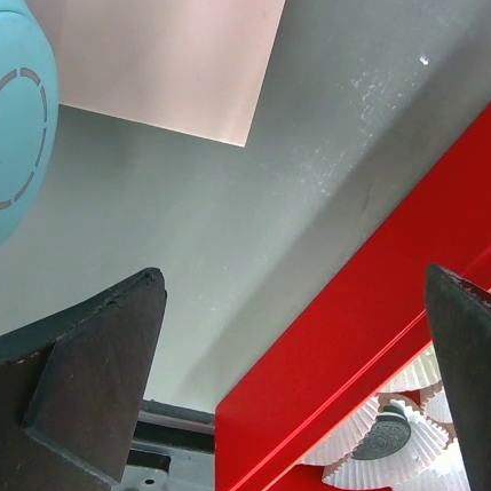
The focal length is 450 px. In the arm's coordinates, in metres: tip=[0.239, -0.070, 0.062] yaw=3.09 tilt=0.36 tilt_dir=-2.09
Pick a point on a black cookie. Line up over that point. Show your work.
Black cookie: pixel (381, 437)
Going straight down, the gripper lands at: (274, 202)
Gap right in the image: about 0.059 m
Gap up in the image: about -0.164 m
Image right, in the arm's axes = (cos(yaw), sin(yaw)) = (cos(3.09), sin(3.09)) = (-0.999, 0.052)
Image up, in the arm's axes = (-sin(yaw), cos(yaw)) = (-0.052, -0.999)
Move = gap right * image right + gap up * image up = 0.059 * (-0.999, 0.052) + (-0.164) * (-0.052, -0.999) = (-0.050, 0.167) m
Target = tip + move = (0.239, -0.070) + (-0.050, 0.167) = (0.189, 0.097) m
Distance to move = sqrt((-0.050)^2 + 0.167^2) = 0.174 m
Lined up before moving (within 0.02 m)? 0.174 >= 0.02, so no
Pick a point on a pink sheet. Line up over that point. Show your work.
Pink sheet: pixel (171, 24)
Going straight down, the gripper lands at: (274, 202)
Gap right in the image: about -0.032 m
Gap up in the image: about 0.074 m
Image right, in the arm's axes = (cos(yaw), sin(yaw)) = (cos(3.09), sin(3.09)) = (-0.999, 0.052)
Image up, in the arm's axes = (-sin(yaw), cos(yaw)) = (-0.052, -0.999)
Move = gap right * image right + gap up * image up = -0.032 * (-0.999, 0.052) + 0.074 * (-0.052, -0.999) = (0.028, -0.076) m
Target = tip + move = (0.239, -0.070) + (0.028, -0.076) = (0.267, -0.146) m
Distance to move = sqrt(0.028^2 + (-0.076)^2) = 0.081 m
Lined up before moving (within 0.02 m)? 0.081 >= 0.02, so no
